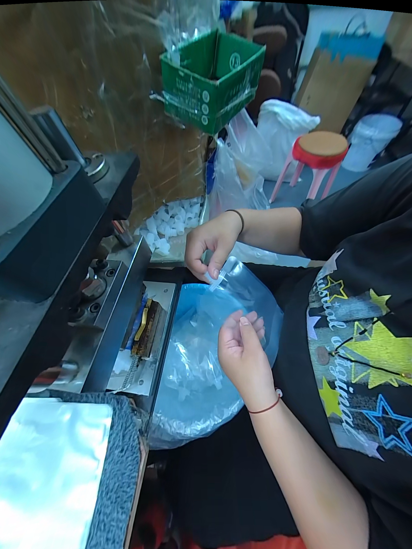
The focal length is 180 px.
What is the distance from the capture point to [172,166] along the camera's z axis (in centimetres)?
37.4

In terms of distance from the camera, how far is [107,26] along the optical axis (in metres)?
0.213

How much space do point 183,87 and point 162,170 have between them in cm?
13.6

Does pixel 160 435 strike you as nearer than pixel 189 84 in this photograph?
No

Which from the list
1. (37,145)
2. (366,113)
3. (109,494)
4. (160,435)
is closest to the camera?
(37,145)

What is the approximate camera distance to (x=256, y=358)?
0.270 meters

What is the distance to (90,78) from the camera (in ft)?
0.736

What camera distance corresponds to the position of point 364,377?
21.4cm

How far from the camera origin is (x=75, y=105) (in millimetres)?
232

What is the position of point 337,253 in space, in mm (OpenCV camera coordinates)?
(211, -33, 293)

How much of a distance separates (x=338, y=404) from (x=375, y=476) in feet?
0.218

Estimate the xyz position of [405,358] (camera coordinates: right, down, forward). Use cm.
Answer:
(20.7, 8.8, 19.0)

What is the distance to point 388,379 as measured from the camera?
0.195 m

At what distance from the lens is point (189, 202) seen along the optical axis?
1.640 ft

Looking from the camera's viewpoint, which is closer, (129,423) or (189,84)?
(189,84)

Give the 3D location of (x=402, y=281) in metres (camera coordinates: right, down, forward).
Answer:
(0.220, 0.007, 0.205)

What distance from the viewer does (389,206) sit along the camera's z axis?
23.3 cm

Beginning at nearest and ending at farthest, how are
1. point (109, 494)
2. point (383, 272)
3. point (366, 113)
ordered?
point (383, 272) < point (109, 494) < point (366, 113)

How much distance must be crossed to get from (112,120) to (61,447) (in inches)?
19.84

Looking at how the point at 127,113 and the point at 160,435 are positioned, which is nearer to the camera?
the point at 127,113

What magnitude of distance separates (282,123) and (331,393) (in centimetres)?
151.8

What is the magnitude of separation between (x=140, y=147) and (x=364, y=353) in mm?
443

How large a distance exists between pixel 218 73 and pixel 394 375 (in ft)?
1.725
